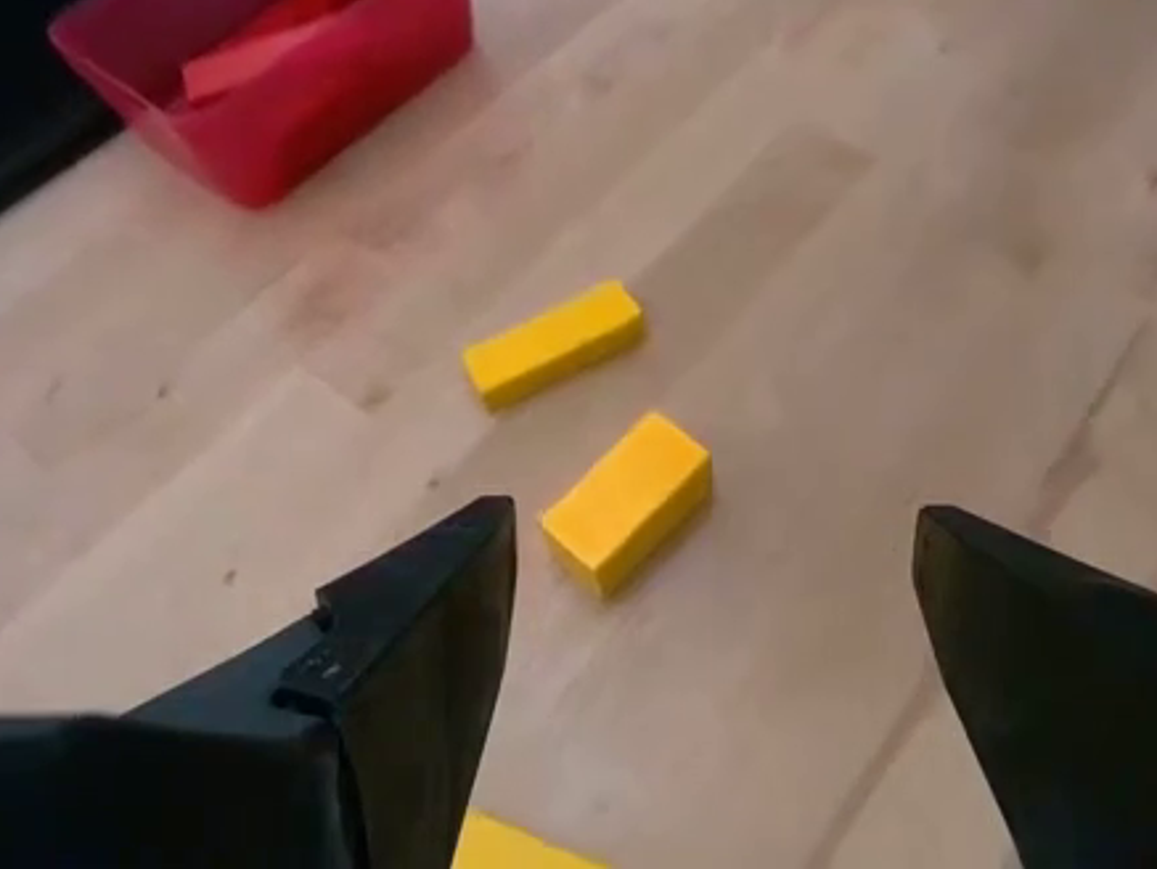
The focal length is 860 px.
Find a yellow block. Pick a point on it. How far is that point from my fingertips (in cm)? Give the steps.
Where the fingertips would meet: at (714, 551), depth ~ 11.0 cm
Yellow block: at (642, 488), depth ~ 30.2 cm
Forward = object depth - fingertip depth = 30.2 - 11.0 = 19.2 cm
Right of the fingertips ~ -0.8 cm
Down from the fingertips ~ 1.2 cm
Distance = sqrt(forward**2 + right**2 + down**2) = sqrt(19.2**2 + (-0.8)**2 + 1.2**2) = 19.3 cm
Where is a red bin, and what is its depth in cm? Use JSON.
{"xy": [247, 141], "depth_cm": 40.0}
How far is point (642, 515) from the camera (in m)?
0.297
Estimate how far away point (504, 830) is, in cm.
26.0
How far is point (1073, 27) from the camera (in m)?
0.461
